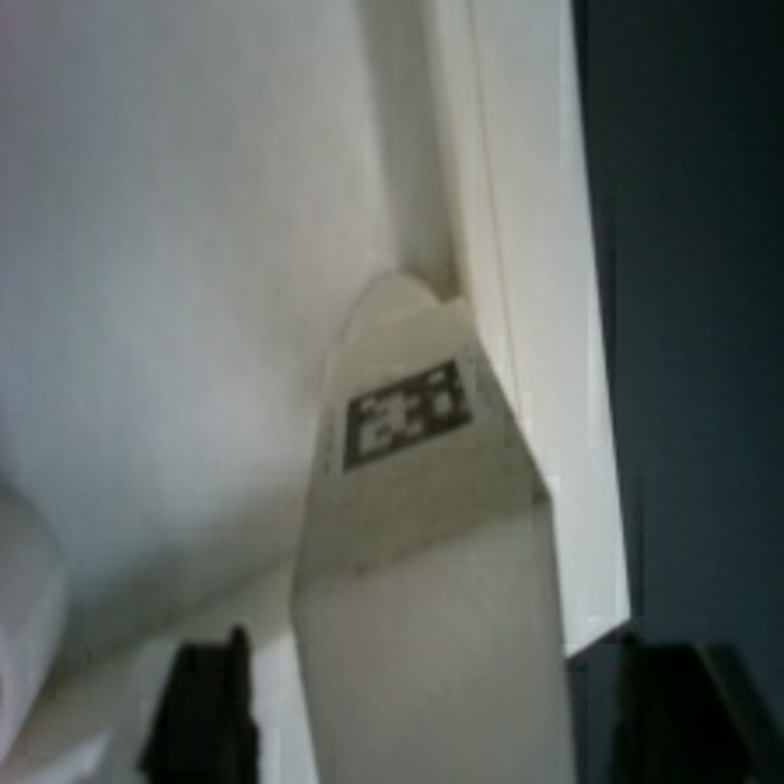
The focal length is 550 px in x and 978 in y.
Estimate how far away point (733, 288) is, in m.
0.157
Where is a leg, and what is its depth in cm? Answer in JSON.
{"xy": [414, 526], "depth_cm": 6.7}
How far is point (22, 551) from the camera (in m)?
0.142
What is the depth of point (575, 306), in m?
0.125
